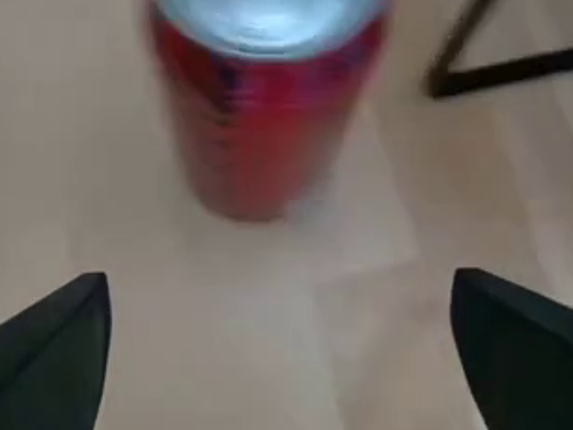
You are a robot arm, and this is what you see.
Input: What's the camera's distance to point (185, 372)?
[A] 44 cm
[B] 23 cm
[C] 84 cm
Output: [B] 23 cm
Input: Is the camera more than 20 cm away from the can at (267, 40)?
[A] Yes
[B] No
Output: [B] No
Input: From this vantage point, how far off is point (458, 66)?
[A] 28 cm
[B] 58 cm
[C] 83 cm
[D] 40 cm
Output: [A] 28 cm
Input: Which is farther away in this picture, point (290, 14) or point (4, 382)?
[A] point (290, 14)
[B] point (4, 382)
Output: [A] point (290, 14)
Input: Please tell me the depth of point (215, 307) as seen from the camera.
[A] 6 cm
[B] 12 cm
[C] 24 cm
Output: [C] 24 cm
Input: From this vantage point, how far off is point (107, 109)?
[A] 26 cm
[B] 15 cm
Output: [A] 26 cm
